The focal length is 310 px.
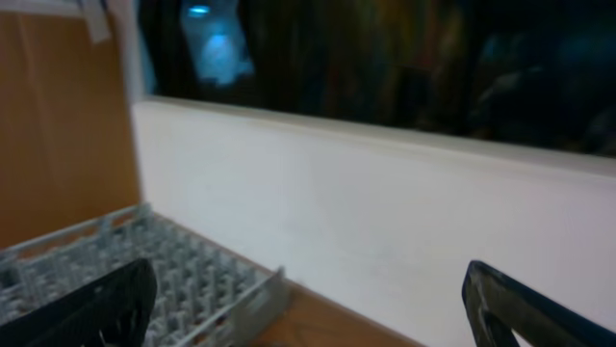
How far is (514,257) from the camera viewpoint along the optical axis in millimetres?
449

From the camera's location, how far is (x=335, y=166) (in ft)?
1.94

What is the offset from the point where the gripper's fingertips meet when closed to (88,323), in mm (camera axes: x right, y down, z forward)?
(-47, -2, -27)

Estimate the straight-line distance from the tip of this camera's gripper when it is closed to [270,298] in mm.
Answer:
554

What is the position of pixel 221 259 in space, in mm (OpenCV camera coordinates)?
(-201, 211, 752)

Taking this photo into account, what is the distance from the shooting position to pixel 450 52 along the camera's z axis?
1.659 feet

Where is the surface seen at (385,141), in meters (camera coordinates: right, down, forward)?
(0.135, -0.052, 0.525)

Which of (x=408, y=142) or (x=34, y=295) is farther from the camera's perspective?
(x=34, y=295)

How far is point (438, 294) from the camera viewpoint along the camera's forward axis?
530 millimetres

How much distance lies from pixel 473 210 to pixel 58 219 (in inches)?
39.71

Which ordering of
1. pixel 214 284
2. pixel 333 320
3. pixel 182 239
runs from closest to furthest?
pixel 333 320, pixel 214 284, pixel 182 239

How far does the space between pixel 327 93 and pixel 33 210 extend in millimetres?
812

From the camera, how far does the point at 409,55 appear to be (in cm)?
54.2

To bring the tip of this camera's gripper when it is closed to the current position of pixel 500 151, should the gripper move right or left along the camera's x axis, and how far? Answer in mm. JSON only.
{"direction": "right", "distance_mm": 281}

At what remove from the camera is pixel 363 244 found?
0.59 metres

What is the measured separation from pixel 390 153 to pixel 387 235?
14.9 centimetres

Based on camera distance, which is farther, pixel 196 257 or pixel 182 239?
pixel 182 239

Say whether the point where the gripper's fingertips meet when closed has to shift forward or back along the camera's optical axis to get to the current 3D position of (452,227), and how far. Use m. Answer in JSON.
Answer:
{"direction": "forward", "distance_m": 0.397}

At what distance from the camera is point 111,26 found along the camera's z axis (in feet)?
2.85

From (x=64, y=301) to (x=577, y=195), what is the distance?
1.690 ft

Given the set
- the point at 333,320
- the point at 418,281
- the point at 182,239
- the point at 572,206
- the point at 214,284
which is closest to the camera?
the point at 572,206

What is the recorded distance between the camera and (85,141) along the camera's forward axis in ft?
2.85

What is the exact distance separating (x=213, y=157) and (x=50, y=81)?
45.3 centimetres

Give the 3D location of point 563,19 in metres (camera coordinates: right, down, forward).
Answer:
(0.356, -0.210, 0.427)

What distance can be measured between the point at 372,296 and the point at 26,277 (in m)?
0.71

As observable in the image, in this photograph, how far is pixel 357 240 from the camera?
1.968ft
